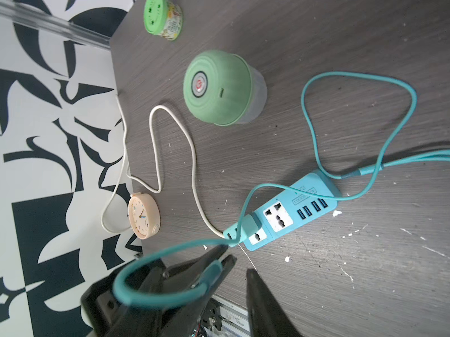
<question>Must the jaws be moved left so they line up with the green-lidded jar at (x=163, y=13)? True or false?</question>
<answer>True.</answer>
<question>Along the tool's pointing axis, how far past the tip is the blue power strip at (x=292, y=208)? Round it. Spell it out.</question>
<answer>Fifteen centimetres.</answer>
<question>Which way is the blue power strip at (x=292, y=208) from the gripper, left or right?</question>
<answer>Right.</answer>
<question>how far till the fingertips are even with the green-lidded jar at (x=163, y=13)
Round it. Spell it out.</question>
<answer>Thirty-eight centimetres.</answer>
